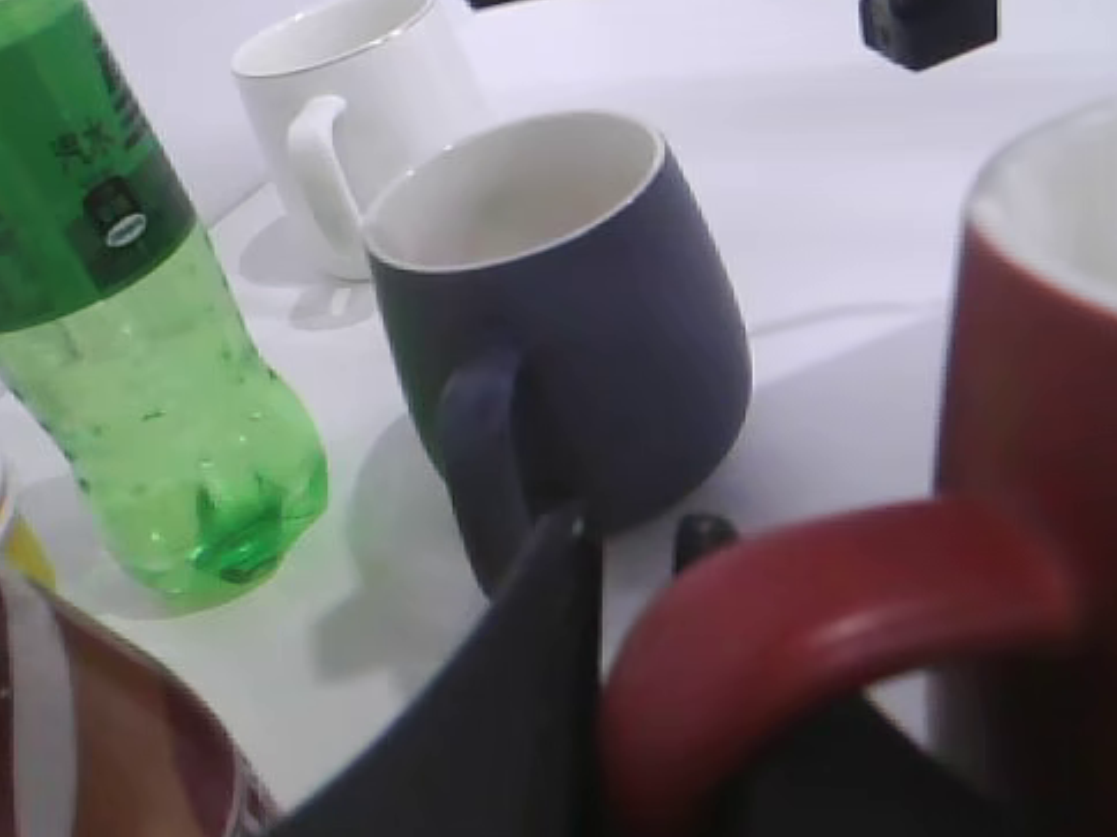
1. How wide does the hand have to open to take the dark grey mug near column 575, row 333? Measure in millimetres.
85 millimetres
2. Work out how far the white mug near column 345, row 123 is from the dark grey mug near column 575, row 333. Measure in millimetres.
190 millimetres
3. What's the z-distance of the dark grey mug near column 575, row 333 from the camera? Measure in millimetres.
250 millimetres
